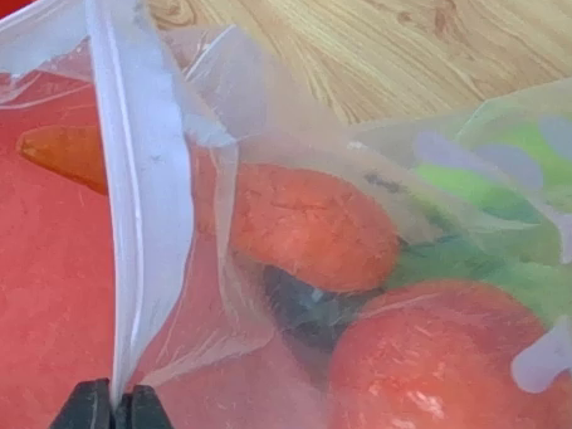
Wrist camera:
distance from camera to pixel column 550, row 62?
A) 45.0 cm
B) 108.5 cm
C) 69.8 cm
A
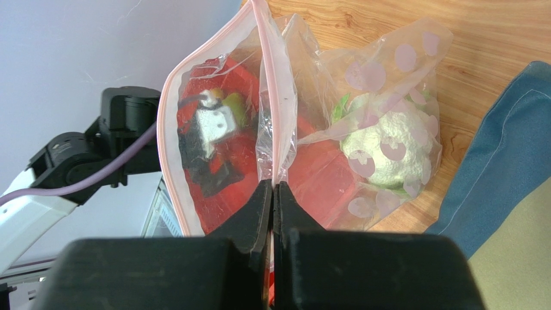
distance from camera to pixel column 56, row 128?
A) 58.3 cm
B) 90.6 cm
A
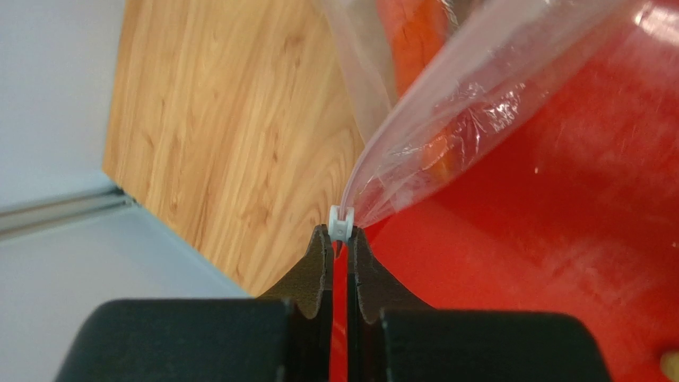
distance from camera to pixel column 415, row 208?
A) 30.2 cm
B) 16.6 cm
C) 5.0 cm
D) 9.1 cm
A
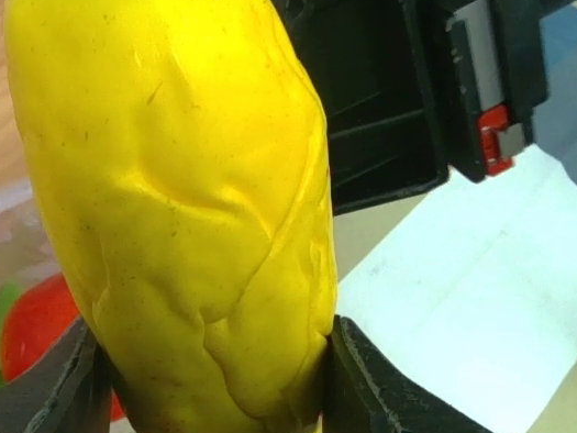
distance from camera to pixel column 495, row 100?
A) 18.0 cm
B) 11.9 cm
A
